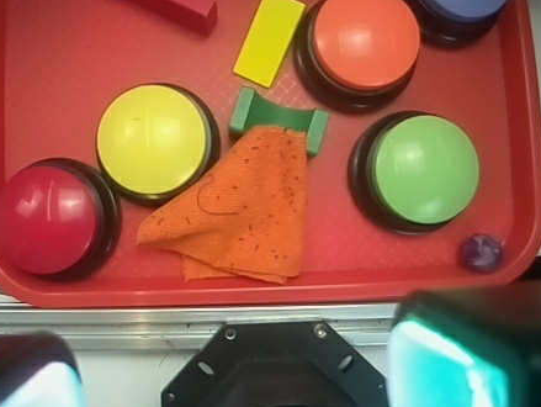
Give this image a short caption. Colorful buttons on a red tray
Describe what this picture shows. A red tray seen from above holds several colorful round buttons with black bases, a few blocks, an orange cloth and a small purple ball, with parts of a gripper at the bottom edge.
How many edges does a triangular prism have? A triangular prism has nine edges.
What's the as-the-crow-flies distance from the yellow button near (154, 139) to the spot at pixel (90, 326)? 13.8 centimeters
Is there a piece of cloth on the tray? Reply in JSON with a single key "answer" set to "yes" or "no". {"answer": "yes"}
